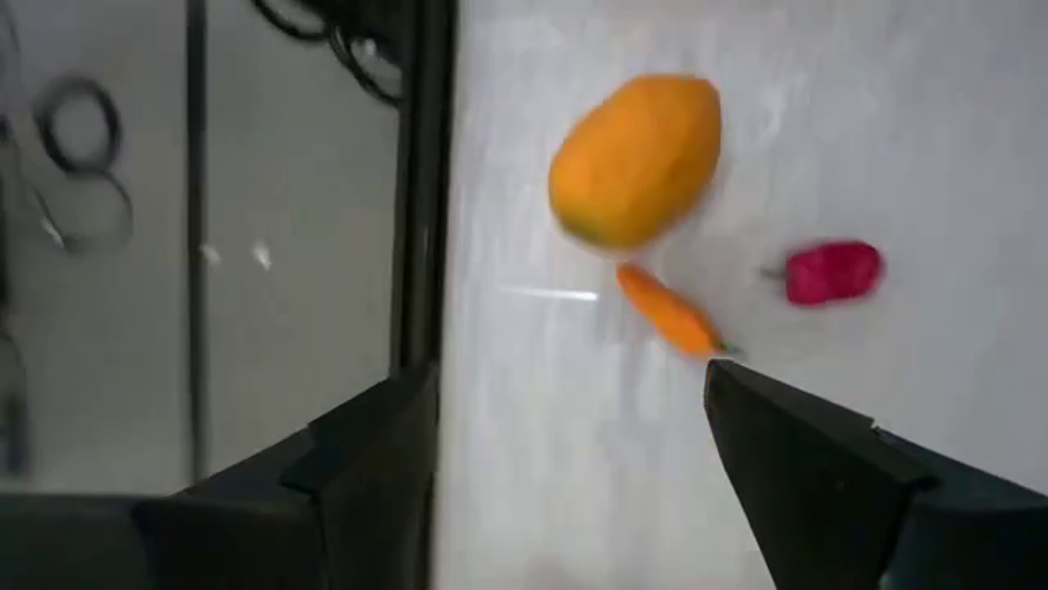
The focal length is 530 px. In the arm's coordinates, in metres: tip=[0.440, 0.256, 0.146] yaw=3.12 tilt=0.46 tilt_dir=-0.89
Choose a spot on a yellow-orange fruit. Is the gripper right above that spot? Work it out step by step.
Yellow-orange fruit: pixel (634, 161)
Spot straight below the gripper: (644, 343)
Error right in the image ≈ 0.003 m
Error up in the image ≈ 0.066 m
Image right, in the arm's axes = (cos(yaw), sin(yaw)) = (cos(3.12), sin(3.12)) = (-1.000, 0.022)
Image up, in the arm's axes = (-sin(yaw), cos(yaw)) = (-0.022, -1.000)
Move = error right * image right + error up * image up = 0.003 * (-1.000, 0.022) + 0.066 * (-0.022, -1.000) = (-0.004, -0.066) m
Target = tip + move = (0.440, 0.256) + (-0.004, -0.066) = (0.436, 0.190) m
Distance to move = sqrt((-0.004)^2 + (-0.066)^2) = 0.066 m
Lined up (within 0.02 m)? 0.066 >= 0.02, so no
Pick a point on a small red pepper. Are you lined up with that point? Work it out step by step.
Small red pepper: pixel (831, 272)
Spot straight below the gripper: (644, 343)
Error right in the image ≈ 0.069 m
Error up in the image ≈ 0.030 m
Image right, in the arm's axes = (cos(yaw), sin(yaw)) = (cos(3.12), sin(3.12)) = (-1.000, 0.022)
Image up, in the arm's axes = (-sin(yaw), cos(yaw)) = (-0.022, -1.000)
Move = error right * image right + error up * image up = 0.069 * (-1.000, 0.022) + 0.030 * (-0.022, -1.000) = (-0.070, -0.028) m
Target = tip + move = (0.440, 0.256) + (-0.070, -0.028) = (0.370, 0.228) m
Distance to move = sqrt((-0.070)^2 + (-0.028)^2) = 0.075 m
Lined up (within 0.02 m)? 0.075 >= 0.02, so no
